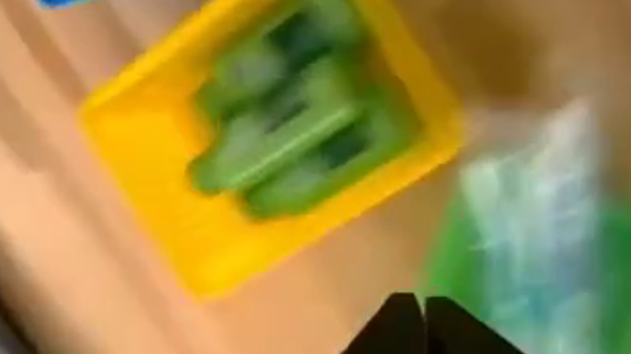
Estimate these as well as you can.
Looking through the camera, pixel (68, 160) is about 39.8 centimetres away.
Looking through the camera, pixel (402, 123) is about 29.3 centimetres away.
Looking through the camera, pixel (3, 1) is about 39.1 centimetres away.
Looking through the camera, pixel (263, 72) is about 31.5 centimetres away.
